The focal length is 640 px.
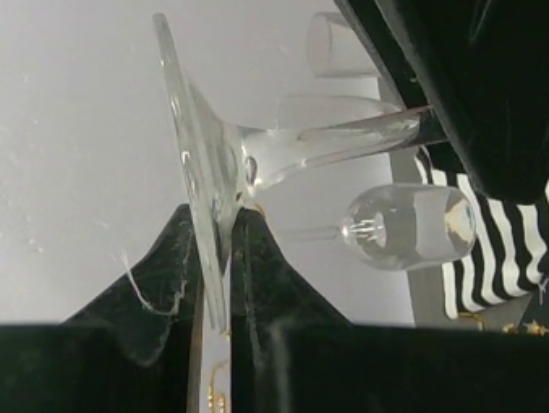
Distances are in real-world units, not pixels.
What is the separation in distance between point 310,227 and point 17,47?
0.44m

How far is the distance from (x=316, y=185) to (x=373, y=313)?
180 millimetres

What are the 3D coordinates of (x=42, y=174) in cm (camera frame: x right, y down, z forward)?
(-28.3, -3.9, 75.6)

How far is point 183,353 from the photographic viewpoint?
64mm

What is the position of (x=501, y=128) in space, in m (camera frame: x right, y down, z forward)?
(0.046, -0.016, 0.133)

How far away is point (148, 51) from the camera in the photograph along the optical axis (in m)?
0.82

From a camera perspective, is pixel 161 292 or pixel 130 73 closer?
pixel 161 292

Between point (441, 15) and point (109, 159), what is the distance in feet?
2.30

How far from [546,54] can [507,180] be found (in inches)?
1.06

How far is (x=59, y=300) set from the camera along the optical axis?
74.2 centimetres

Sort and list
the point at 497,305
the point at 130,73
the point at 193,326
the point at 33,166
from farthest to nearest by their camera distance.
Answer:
the point at 130,73, the point at 33,166, the point at 497,305, the point at 193,326

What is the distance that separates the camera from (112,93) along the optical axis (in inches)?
31.29

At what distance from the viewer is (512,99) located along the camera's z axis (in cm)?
13.2

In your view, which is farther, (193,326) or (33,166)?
(33,166)

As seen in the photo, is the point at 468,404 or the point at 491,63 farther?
the point at 491,63

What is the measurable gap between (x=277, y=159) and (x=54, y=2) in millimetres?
760

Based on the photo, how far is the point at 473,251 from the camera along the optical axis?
26.95 inches

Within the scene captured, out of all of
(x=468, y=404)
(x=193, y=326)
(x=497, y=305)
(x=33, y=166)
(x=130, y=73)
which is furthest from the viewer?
(x=130, y=73)

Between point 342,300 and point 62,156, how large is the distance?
0.40 meters

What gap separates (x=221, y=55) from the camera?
33.31 inches

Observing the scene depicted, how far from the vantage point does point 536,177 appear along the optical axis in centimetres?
13.7

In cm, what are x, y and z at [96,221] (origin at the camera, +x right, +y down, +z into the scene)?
(-21.8, 1.8, 76.7)

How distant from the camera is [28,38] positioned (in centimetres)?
77.2
